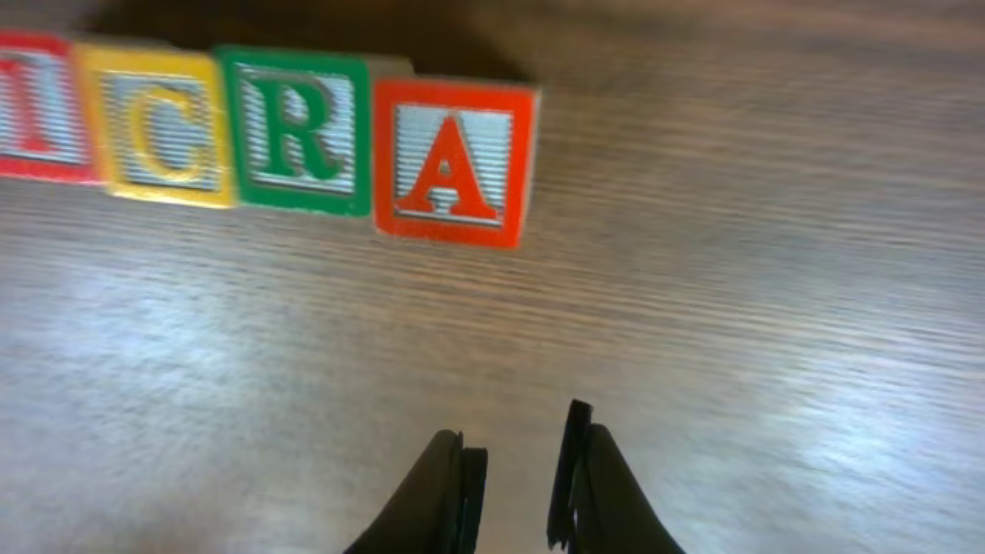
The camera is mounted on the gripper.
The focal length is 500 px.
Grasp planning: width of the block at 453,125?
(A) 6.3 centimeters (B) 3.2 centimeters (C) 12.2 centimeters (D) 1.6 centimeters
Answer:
(B)
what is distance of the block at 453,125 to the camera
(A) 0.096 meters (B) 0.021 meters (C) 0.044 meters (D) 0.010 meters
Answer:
(A)
